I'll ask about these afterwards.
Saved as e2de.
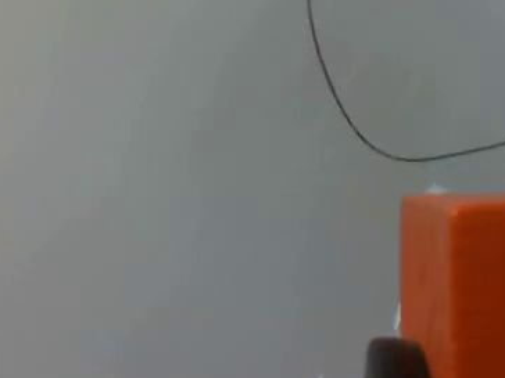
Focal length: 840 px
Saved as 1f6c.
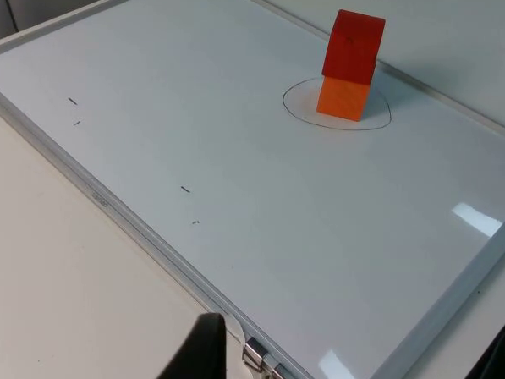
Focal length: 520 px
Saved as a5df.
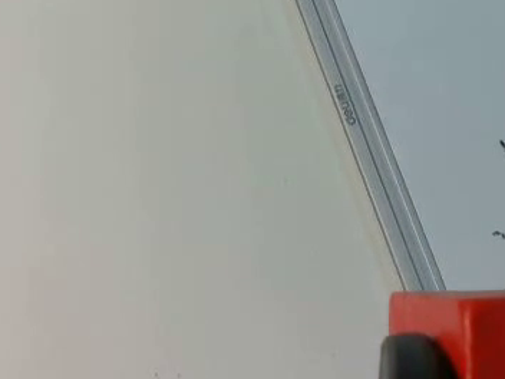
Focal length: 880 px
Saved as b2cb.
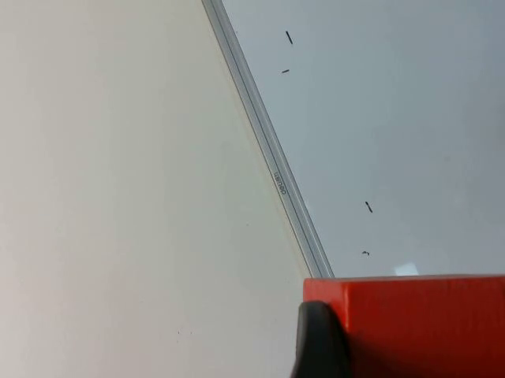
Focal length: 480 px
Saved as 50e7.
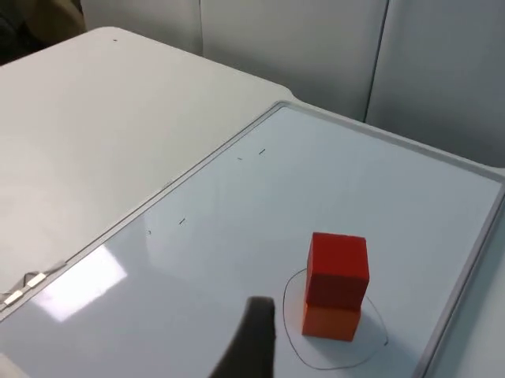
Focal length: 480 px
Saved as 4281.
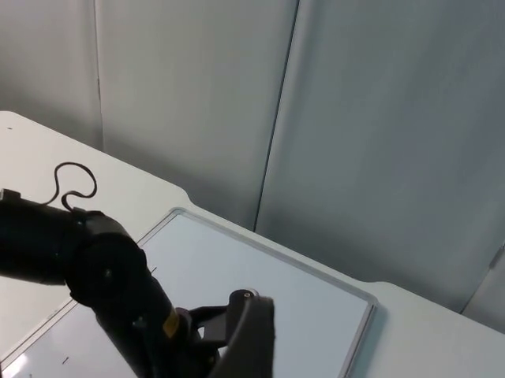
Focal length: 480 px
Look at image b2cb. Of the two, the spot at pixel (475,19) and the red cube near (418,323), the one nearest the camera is the red cube near (418,323).
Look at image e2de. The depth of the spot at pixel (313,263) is 291 mm.
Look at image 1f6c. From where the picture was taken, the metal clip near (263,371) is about 393 mm away.
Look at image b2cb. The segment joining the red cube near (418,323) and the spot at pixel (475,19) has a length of 505 mm.
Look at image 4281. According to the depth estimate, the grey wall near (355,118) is 731 mm from the camera.
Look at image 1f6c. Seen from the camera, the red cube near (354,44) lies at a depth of 519 mm.
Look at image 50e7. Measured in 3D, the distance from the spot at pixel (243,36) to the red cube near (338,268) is 659 mm.
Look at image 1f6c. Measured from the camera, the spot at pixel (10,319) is 416 mm away.
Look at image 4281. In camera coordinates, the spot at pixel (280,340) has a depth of 683 mm.
